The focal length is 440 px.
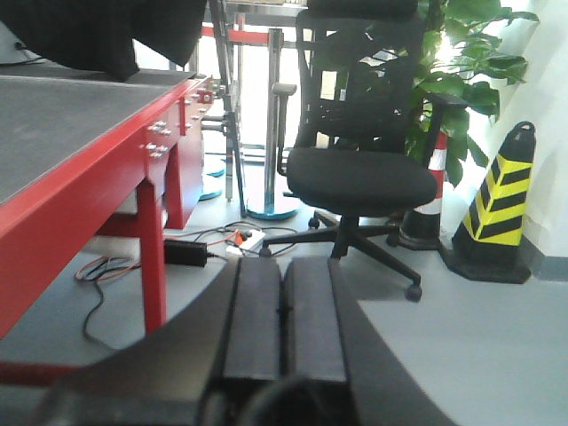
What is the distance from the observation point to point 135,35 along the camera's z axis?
111.2 cm

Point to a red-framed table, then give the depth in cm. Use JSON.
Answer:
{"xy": [80, 177], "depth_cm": 52.7}

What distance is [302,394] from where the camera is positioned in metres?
0.071

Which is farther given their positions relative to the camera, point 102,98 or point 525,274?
point 525,274

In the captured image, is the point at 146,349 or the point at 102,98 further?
the point at 102,98

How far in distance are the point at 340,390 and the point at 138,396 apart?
0.031m

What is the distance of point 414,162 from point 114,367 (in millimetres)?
1682

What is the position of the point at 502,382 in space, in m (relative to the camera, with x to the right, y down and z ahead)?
(0.650, 0.544, 1.256)

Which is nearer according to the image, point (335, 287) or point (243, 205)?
point (335, 287)

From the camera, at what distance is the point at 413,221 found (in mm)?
1999

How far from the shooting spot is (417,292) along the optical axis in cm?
160.4

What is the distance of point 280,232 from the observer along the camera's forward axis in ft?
6.686

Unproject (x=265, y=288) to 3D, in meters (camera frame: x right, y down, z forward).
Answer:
(-0.002, 0.022, 0.099)

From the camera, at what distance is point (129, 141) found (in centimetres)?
69.0

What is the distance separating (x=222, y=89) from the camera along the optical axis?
1.356 metres

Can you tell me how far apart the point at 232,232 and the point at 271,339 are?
1937mm

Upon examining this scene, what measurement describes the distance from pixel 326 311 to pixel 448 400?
1297mm

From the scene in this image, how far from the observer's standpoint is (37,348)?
127.2cm
